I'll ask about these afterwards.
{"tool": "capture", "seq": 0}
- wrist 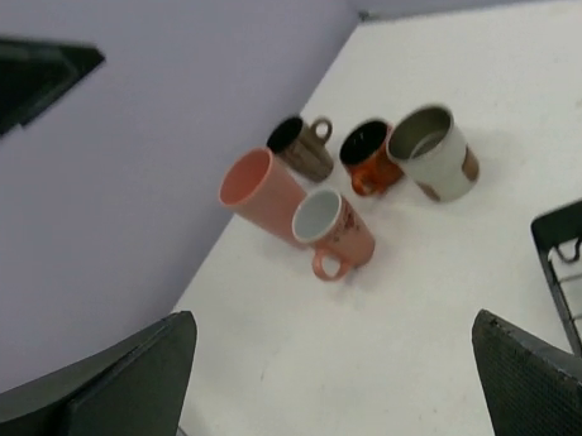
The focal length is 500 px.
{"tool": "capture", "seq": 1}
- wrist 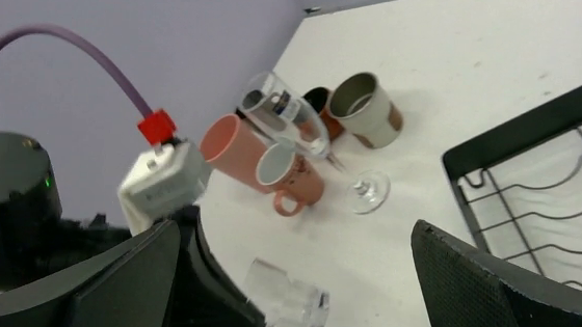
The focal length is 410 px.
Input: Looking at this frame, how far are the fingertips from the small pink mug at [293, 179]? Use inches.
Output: 15.7 inches.
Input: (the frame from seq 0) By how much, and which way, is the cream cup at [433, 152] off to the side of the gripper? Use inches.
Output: Right 3.8 inches.
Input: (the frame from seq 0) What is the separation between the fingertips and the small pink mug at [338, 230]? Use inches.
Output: 15.1 inches.
